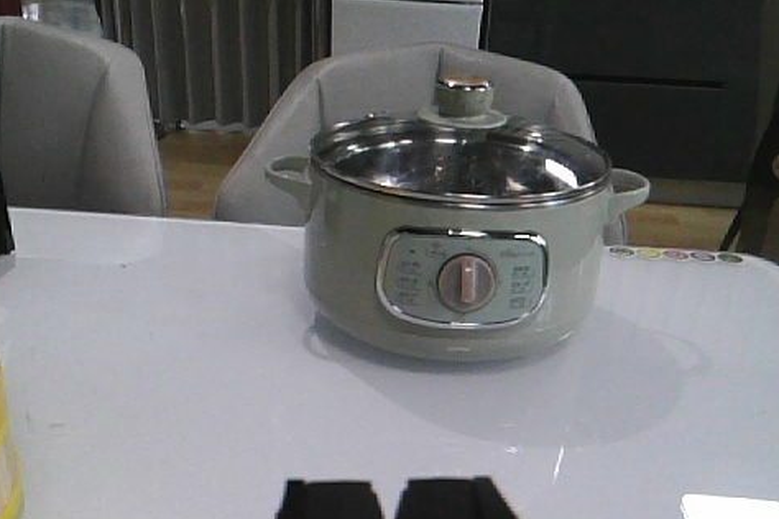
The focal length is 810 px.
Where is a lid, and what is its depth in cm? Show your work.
Location: (344, 151)
Opposite edges: (311, 157), (608, 163)
Size in pixels = √((608 − 311)² + (163 − 157)²) = 297 px
Real size ≈ 23.2 cm
Depth = focal length × real size / size in pixels = 810 × 23.2 / 297 = 63.3 cm
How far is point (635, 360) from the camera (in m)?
0.65
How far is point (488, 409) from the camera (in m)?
0.58
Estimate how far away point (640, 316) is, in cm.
72.5
